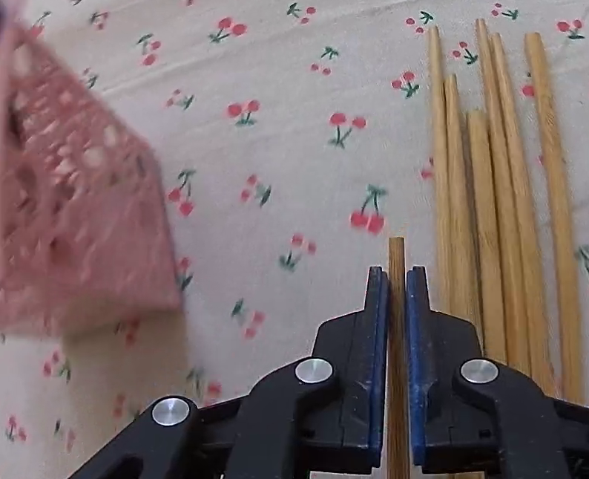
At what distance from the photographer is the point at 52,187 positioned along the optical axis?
4.09 inches

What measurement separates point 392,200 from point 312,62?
6.9 centimetres

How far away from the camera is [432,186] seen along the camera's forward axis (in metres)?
0.160

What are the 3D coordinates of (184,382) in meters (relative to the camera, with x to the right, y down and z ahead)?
(-0.043, 0.054, 0.164)

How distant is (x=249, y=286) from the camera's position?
6.56 inches

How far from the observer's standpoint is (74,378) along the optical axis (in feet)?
0.572

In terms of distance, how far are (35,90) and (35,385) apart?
0.138 metres

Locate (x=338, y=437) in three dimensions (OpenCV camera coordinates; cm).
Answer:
(0.6, 3.2, 6.9)

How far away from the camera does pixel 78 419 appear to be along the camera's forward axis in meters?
0.170

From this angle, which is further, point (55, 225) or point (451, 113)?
point (451, 113)

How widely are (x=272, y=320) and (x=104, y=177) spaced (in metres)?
0.075

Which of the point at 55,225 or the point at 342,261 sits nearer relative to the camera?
the point at 55,225

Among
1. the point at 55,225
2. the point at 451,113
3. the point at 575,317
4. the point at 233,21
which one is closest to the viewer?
the point at 55,225

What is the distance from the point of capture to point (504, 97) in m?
0.159

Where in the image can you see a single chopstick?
(397,254)

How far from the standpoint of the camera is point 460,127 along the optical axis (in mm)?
161

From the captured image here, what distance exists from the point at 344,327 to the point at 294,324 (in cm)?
6.7

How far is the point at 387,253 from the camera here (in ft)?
0.521

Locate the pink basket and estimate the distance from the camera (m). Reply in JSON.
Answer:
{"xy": [22, 198], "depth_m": 0.090}
